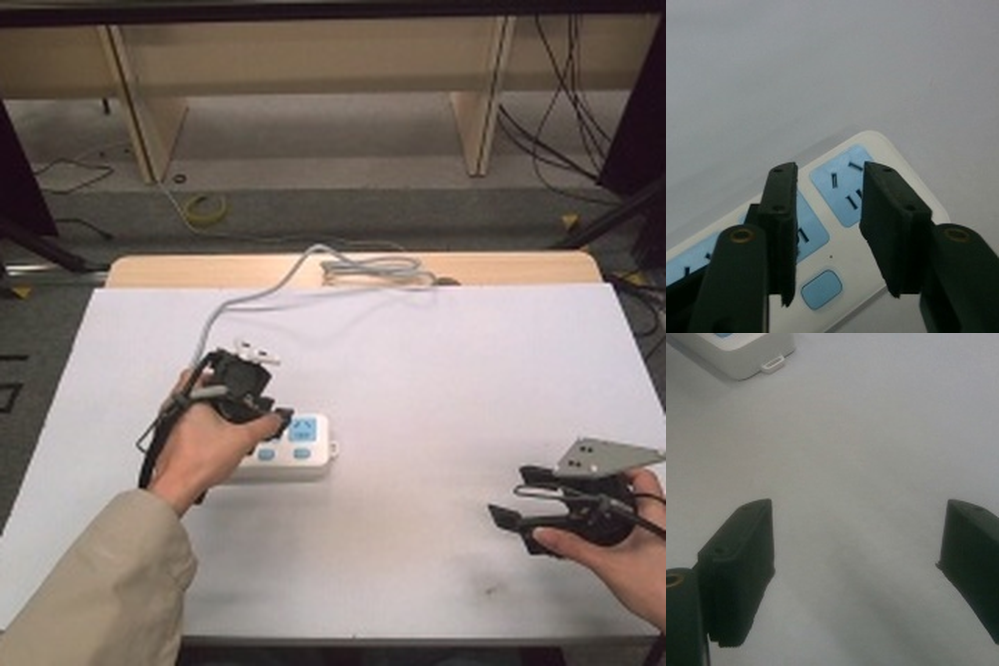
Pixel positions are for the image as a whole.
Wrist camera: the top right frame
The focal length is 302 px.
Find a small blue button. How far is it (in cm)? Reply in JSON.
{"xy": [822, 289], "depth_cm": 13.9}
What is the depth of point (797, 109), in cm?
20.6
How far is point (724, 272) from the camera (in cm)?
6.0
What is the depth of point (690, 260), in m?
0.142
